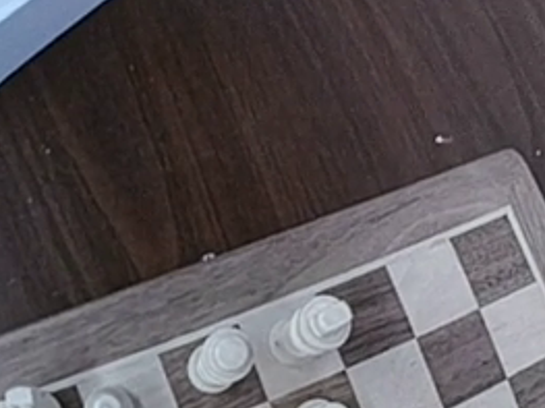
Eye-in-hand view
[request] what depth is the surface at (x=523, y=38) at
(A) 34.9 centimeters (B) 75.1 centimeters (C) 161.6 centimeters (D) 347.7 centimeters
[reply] (A) 34.9 centimeters
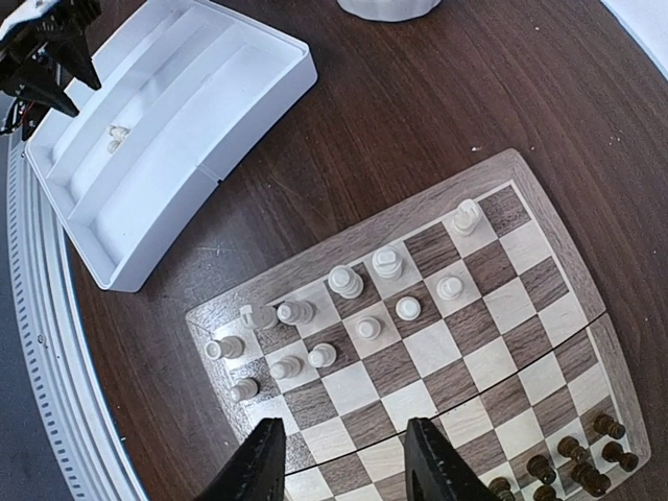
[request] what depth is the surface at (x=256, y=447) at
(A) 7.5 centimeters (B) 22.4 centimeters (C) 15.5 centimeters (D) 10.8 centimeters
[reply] (A) 7.5 centimeters
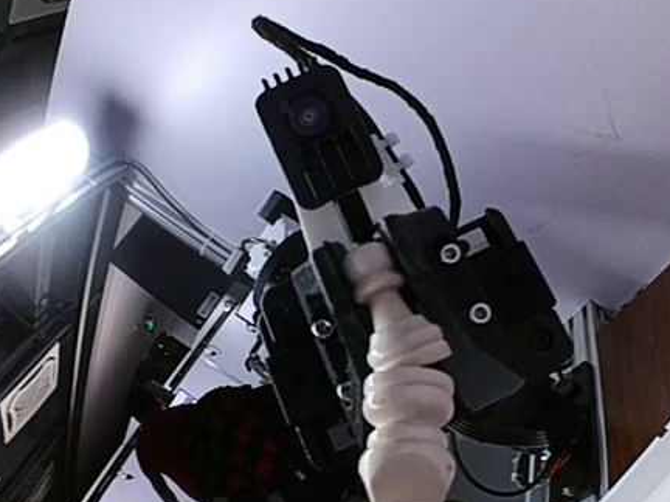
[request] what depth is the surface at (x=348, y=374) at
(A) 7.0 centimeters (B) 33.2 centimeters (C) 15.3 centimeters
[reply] (C) 15.3 centimeters
